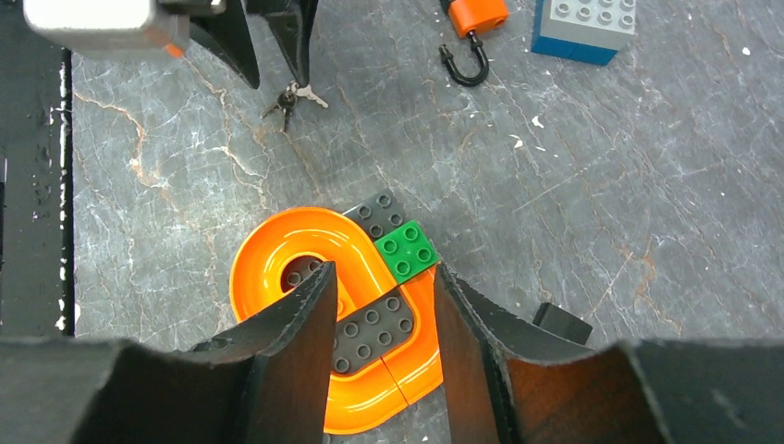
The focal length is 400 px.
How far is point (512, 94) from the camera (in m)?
0.319
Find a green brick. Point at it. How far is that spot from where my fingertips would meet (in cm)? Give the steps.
Where the fingertips would meet: pixel (385, 268), depth ~ 15.0 cm
Green brick: pixel (404, 247), depth ~ 25.7 cm
Ahead = object depth - fingertip depth = 25.7 - 15.0 = 10.7 cm
Right of the fingertips ~ 1.1 cm
Down from the fingertips ~ -0.1 cm
Straight-line distance = sqrt(ahead**2 + right**2 + down**2) = sqrt(10.7**2 + 1.1**2 + (-0.1)**2) = 10.8 cm
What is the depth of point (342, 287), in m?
0.248
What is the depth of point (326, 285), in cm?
11.7
